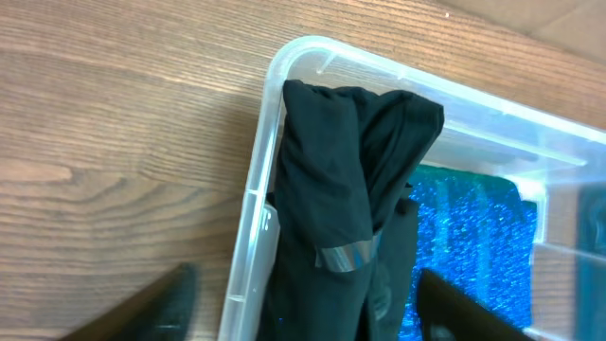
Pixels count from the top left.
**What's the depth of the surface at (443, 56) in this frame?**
14.2 inches

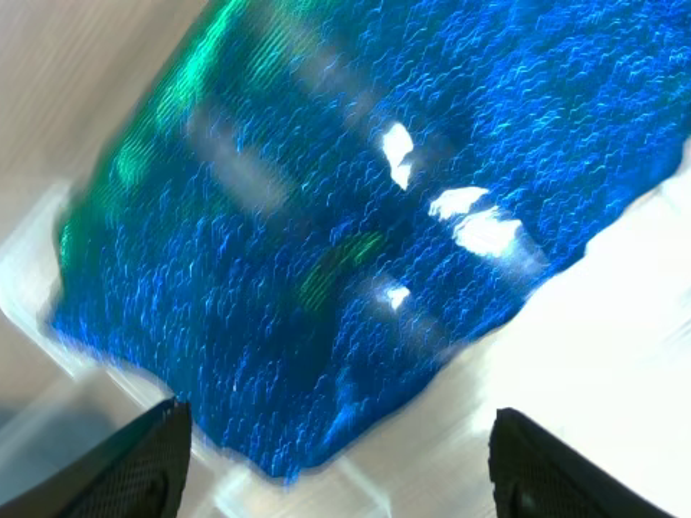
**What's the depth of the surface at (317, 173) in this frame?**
6.4 inches

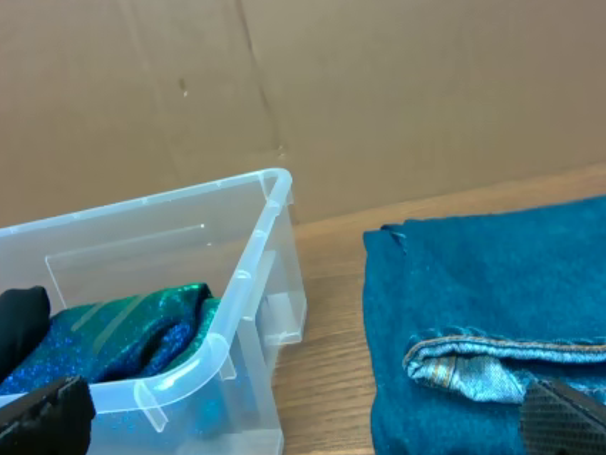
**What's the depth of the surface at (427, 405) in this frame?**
10.1 inches

